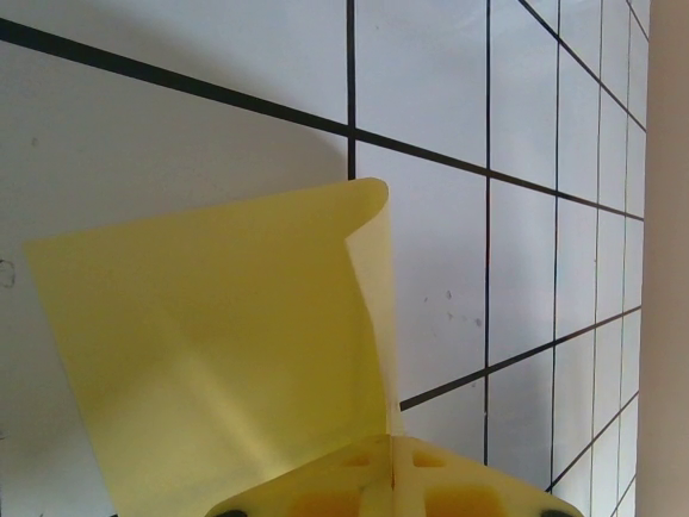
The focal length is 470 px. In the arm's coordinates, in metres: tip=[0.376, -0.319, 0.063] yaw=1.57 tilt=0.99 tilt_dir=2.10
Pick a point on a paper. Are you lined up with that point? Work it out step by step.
Paper: at (223, 332)
Spot straight below the gripper: (235, 416)
Error right in the picture ≈ -0.004 m
Error up in the picture ≈ 0.022 m
Picture right, in the arm's axes = (cos(yaw), sin(yaw)) = (cos(1.57), sin(1.57)) = (0.001, 1.000)
Picture up, in the arm's axes = (-sin(yaw), cos(yaw)) = (-1.000, 0.001)
Move = error right × picture right + error up × picture up = -0.004 × (0.001, 1.000) + 0.022 × (-1.000, 0.001) = (-0.022, -0.004) m
Goal = tip + move = (0.376, -0.319) + (-0.022, -0.004) = (0.354, -0.323) m
Length of the move = √((-0.022)² + (-0.004)²) = 0.022 m
Lined up (within 0.02 m)? 0.022 ≥ 0.02, so no
